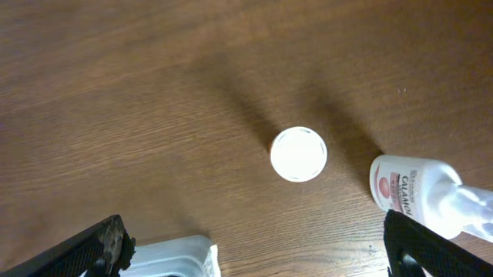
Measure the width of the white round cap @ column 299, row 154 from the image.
0.036 meters.
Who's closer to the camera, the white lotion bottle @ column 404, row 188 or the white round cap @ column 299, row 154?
The white round cap.
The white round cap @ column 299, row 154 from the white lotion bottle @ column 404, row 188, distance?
0.122 meters.
